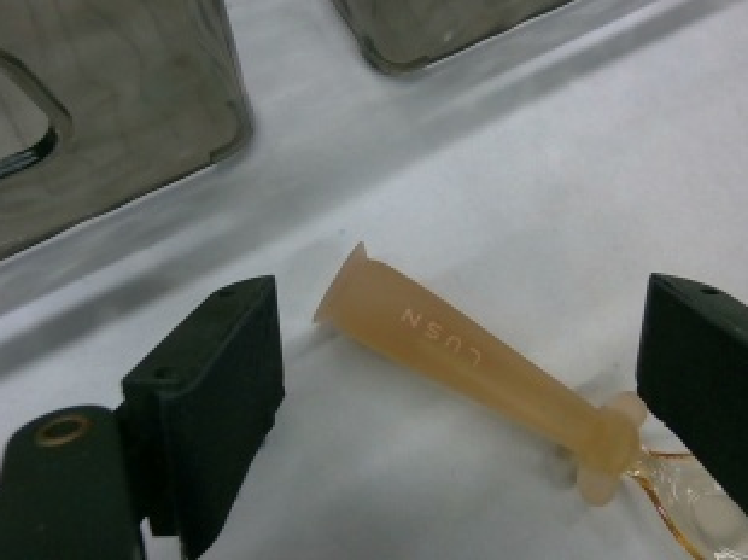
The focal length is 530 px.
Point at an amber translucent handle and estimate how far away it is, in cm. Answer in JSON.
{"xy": [382, 310], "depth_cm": 11.2}
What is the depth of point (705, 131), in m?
0.155
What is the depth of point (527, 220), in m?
0.139
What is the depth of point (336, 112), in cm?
13.9
